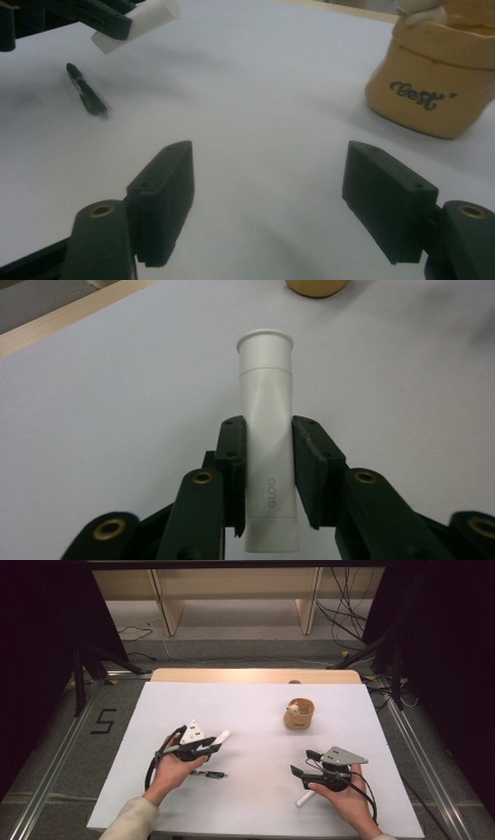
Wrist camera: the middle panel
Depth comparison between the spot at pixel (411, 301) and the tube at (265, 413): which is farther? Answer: spot at pixel (411, 301)
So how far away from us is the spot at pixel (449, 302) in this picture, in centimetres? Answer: 26.2
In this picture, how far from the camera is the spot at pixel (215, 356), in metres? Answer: 0.234
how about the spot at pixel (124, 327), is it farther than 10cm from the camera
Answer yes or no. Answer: yes
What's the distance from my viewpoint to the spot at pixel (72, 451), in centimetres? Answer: 18.3
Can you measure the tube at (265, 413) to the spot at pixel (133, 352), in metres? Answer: 0.210
